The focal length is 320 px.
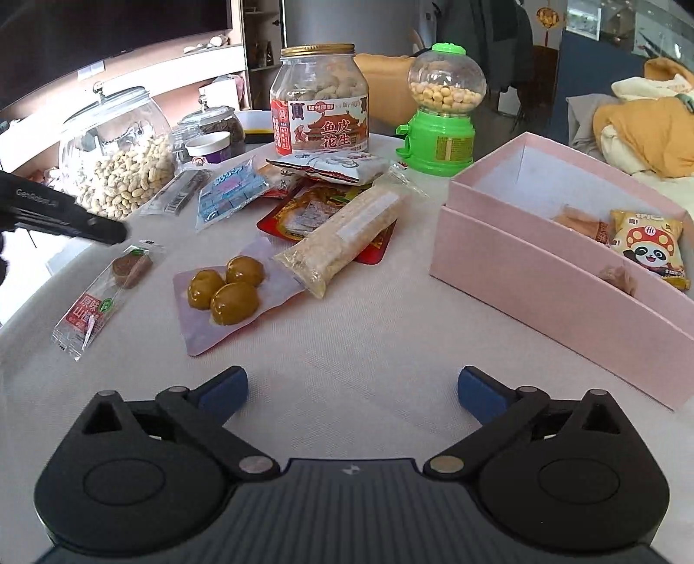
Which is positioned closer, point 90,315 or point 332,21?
point 90,315

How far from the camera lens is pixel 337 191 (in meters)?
0.255

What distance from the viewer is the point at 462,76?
0.257 m

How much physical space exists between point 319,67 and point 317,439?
1.124 ft

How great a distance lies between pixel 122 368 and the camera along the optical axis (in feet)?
0.490

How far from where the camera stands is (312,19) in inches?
88.51

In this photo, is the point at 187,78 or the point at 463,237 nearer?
the point at 463,237

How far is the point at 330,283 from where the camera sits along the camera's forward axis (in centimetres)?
19.9

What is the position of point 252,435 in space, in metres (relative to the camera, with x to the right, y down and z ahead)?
(-0.044, 0.063, 0.128)

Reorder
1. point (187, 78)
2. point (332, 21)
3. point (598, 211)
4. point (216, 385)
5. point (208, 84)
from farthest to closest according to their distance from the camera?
point (332, 21), point (208, 84), point (187, 78), point (598, 211), point (216, 385)

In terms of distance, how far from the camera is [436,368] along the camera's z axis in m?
0.152

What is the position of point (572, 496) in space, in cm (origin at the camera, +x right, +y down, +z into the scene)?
(3.9, 3.7, 3.9)

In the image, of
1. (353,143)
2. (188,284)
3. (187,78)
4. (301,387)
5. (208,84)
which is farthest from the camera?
(208,84)

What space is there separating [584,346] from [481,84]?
27.3 cm

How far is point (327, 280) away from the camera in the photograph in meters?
0.192

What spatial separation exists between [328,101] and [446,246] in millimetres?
220

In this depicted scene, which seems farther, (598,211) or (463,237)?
(598,211)

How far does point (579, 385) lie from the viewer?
136 millimetres

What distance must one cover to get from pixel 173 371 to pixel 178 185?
235 mm

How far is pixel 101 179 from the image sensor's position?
0.474 m

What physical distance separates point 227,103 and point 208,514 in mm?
2382

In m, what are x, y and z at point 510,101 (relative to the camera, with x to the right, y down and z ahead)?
(1.637, -1.977, 2.603)

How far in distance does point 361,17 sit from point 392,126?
8.425 feet
